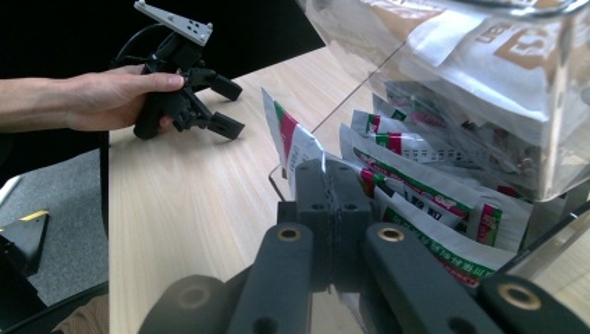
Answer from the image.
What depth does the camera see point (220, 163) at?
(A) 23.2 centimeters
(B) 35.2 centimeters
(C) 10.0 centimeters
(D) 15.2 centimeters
(B)
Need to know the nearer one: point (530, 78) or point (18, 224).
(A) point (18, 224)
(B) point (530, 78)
(B)
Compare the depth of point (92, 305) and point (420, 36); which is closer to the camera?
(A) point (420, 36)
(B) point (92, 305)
(A)
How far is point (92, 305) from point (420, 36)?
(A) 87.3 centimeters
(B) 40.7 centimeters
(B)
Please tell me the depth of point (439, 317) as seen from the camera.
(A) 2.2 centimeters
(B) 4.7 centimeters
(B)
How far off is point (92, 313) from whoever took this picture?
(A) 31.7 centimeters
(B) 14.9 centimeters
(A)
